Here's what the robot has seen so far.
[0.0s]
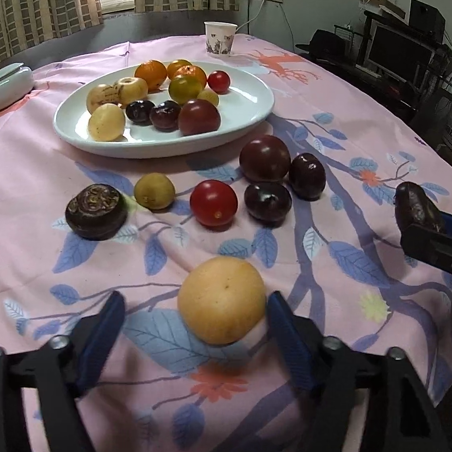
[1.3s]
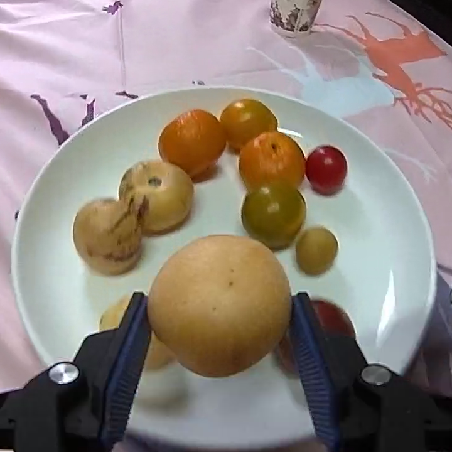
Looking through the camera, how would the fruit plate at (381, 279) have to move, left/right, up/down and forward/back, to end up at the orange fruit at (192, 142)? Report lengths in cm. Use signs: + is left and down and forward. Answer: 11.9, -8.7, 2.3
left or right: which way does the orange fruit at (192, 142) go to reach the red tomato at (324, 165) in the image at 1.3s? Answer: right
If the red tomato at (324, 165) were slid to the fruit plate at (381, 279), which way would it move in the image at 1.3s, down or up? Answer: down
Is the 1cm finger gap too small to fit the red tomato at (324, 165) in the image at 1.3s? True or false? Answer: true
